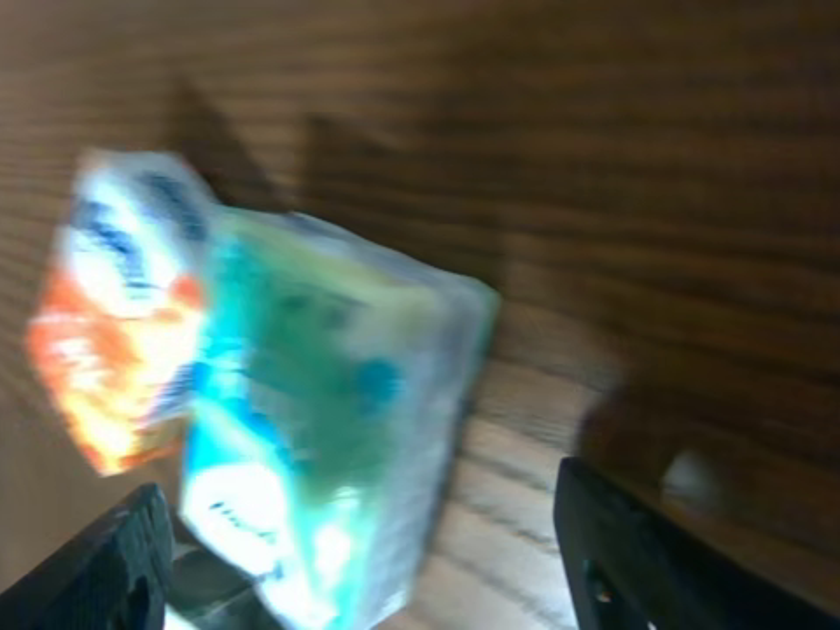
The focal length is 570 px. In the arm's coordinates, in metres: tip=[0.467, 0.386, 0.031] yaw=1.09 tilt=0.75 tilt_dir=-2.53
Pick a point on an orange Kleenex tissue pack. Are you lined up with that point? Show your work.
Orange Kleenex tissue pack: at (114, 326)
Where the gripper would land, going straight down: (359, 511)
Error right in the picture ≈ -0.069 m
Error up in the picture ≈ 0.026 m
Picture right, in the arm's axes = (cos(yaw), sin(yaw)) = (cos(1.09), sin(1.09)) = (0.462, 0.887)
Picture up, in the arm's axes = (-sin(yaw), cos(yaw)) = (-0.887, 0.462)
Move = error right × picture right + error up × picture up = -0.069 × (0.462, 0.887) + 0.026 × (-0.887, 0.462) = (-0.055, -0.049) m
Goal = tip + move = (0.467, 0.386) + (-0.055, -0.049) = (0.412, 0.337) m
Distance to move = √((-0.055)² + (-0.049)²) = 0.074 m
Lined up (within 0.02 m)? 0.074 ≥ 0.02, so no
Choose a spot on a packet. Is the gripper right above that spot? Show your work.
Packet: at (347, 329)
Where the gripper would land, going straight down: (359, 511)
Error right in the picture ≈ 0.001 m
Error up in the picture ≈ 0.032 m
Picture right, in the arm's axes = (cos(yaw), sin(yaw)) = (cos(1.09), sin(1.09)) = (0.462, 0.887)
Picture up, in the arm's axes = (-sin(yaw), cos(yaw)) = (-0.887, 0.462)
Move = error right × picture right + error up × picture up = 0.001 × (0.462, 0.887) + 0.032 × (-0.887, 0.462) = (-0.028, 0.016) m
Goal = tip + move = (0.467, 0.386) + (-0.028, 0.016) = (0.439, 0.402) m
Distance to move = √((-0.028)² + 0.016²) = 0.032 m
Lined up (within 0.02 m)? 0.032 ≥ 0.02, so no
